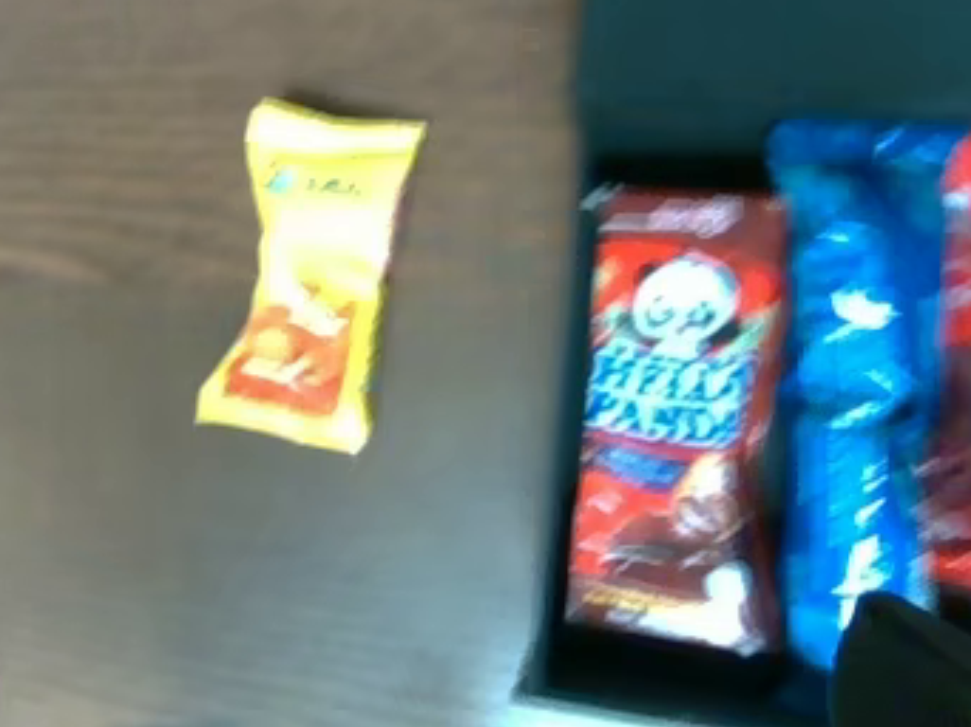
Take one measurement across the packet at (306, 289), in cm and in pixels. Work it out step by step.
True span ≈ 12.6 cm
Endpoints: (280, 437), (338, 118)
Span in pixels = √((338 - 280)² + (437 - 118)²) = 324 px
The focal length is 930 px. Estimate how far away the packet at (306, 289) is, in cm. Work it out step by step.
Distance from the camera = focal length · true span / span in pixels = 930 · 12.6 / 324 = 36.2 cm
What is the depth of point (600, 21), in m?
0.278
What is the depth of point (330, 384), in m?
0.352
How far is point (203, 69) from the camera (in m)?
0.391
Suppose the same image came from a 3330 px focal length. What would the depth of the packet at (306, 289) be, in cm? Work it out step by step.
Distance from the camera = focal length · true span / span in pixels = 3330 · 12.6 / 324 = 129.5 cm
